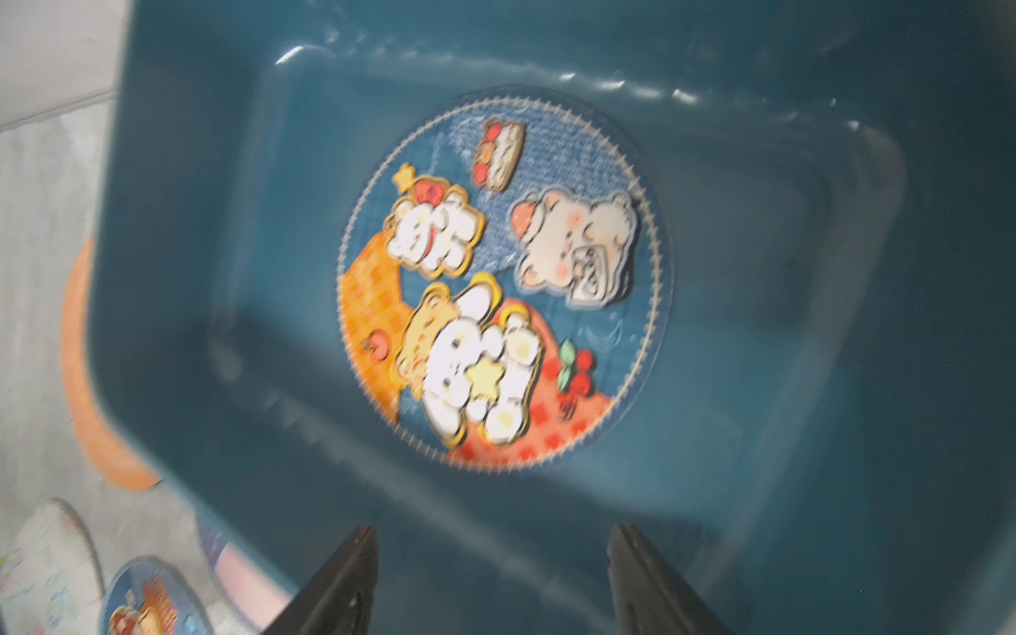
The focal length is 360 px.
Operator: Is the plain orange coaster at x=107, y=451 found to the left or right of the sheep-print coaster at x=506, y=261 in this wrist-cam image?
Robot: Left.
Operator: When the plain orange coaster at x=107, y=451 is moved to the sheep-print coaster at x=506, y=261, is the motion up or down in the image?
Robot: Up.
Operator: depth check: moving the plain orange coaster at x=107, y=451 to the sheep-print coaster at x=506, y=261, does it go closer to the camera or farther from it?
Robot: Closer.
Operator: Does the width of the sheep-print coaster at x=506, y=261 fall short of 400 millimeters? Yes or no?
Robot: Yes.
